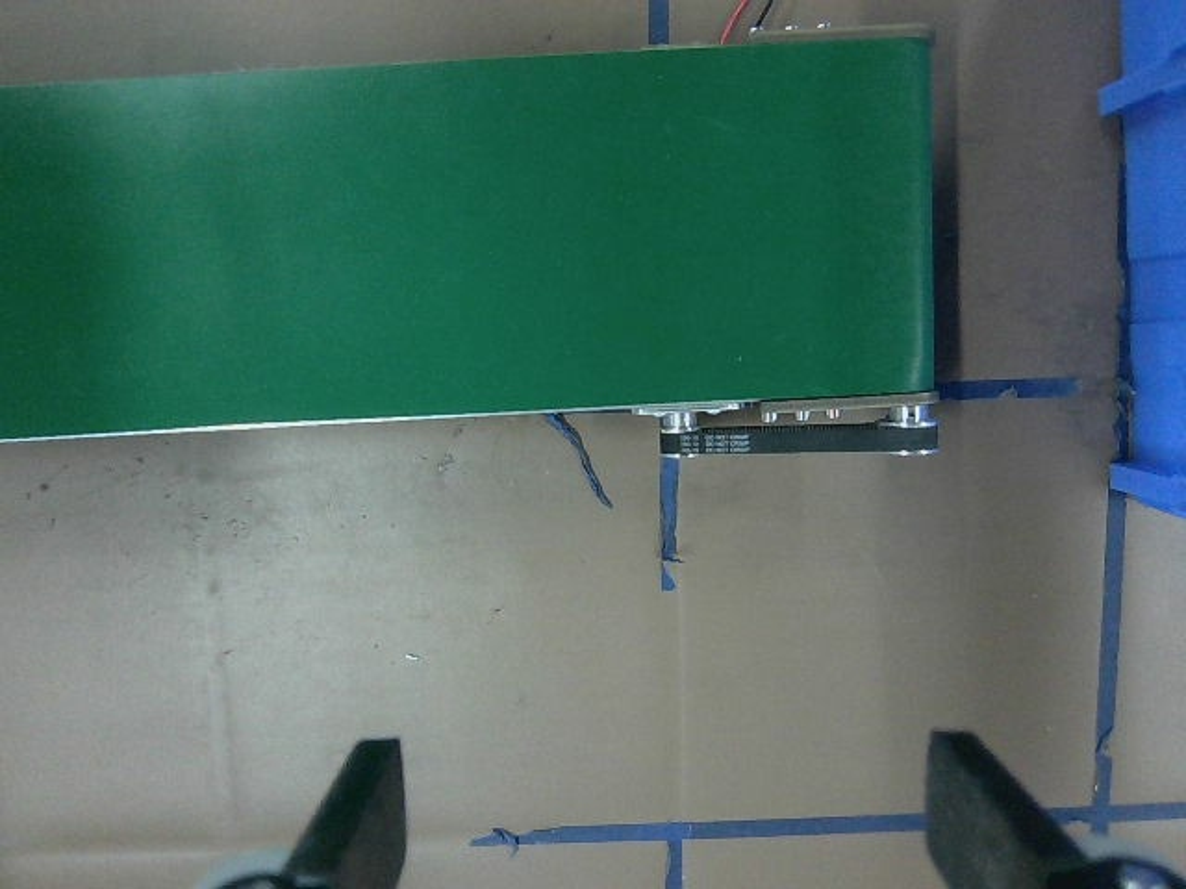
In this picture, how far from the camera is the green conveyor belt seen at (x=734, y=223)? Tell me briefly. Roughly 368mm.
